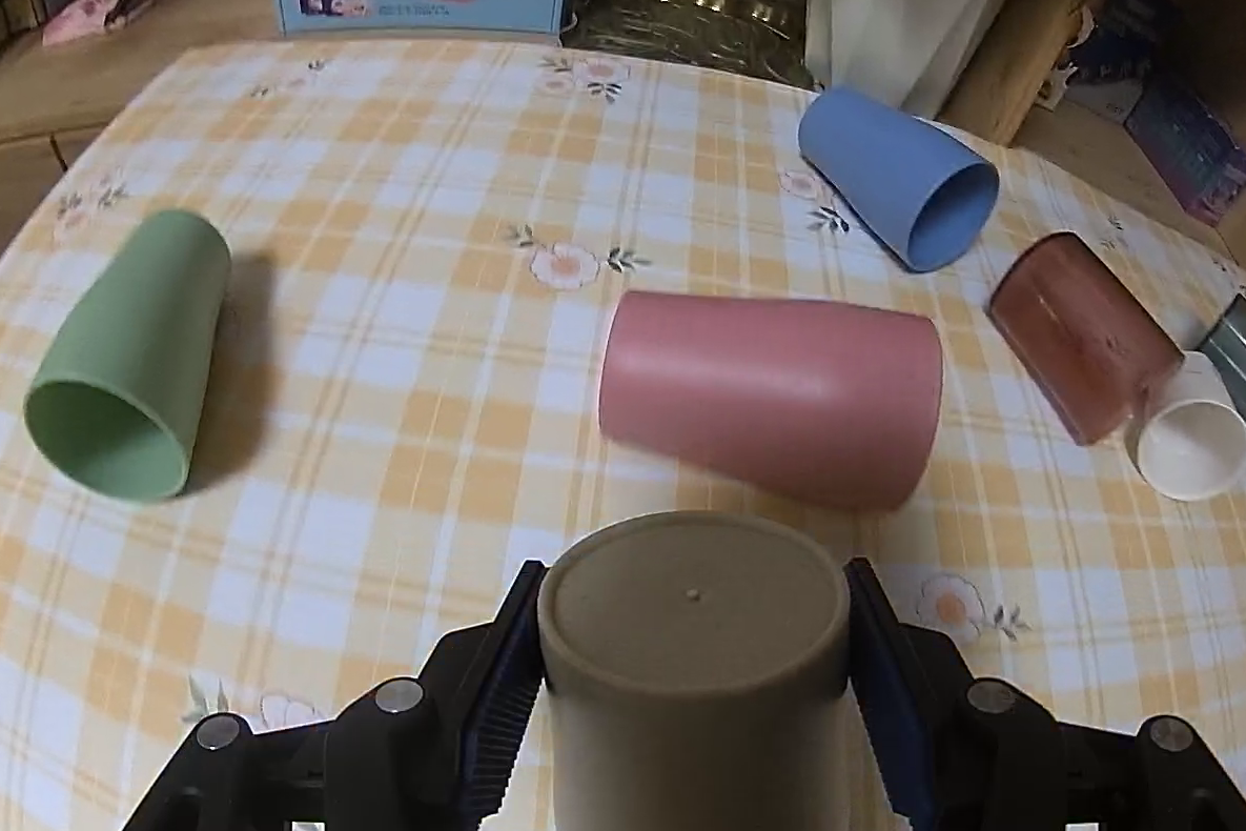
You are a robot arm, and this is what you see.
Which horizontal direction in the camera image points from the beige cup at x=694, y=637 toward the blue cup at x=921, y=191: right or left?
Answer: right
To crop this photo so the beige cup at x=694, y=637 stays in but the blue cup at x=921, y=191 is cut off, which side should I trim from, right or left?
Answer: right
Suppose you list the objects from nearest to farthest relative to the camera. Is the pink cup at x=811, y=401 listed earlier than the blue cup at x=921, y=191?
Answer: yes
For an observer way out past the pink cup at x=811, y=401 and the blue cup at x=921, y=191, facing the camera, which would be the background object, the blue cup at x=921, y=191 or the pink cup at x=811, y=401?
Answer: the pink cup
